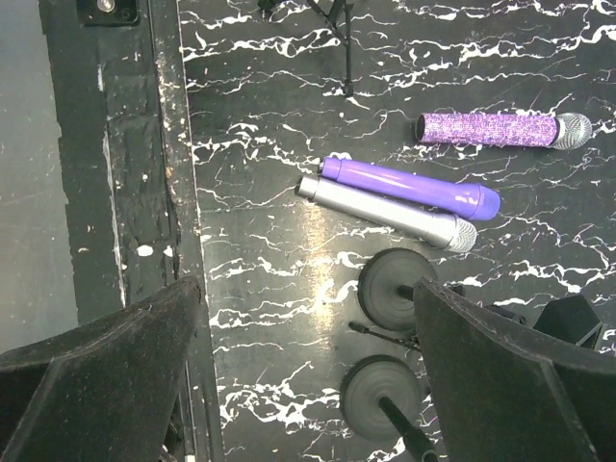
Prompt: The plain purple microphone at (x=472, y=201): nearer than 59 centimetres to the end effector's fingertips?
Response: Yep

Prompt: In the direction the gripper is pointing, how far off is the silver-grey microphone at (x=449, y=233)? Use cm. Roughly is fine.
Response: 23 centimetres from the fingertips.

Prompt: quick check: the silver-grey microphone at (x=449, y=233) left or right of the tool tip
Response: Right!

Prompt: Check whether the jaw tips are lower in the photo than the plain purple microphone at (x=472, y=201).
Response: Yep.

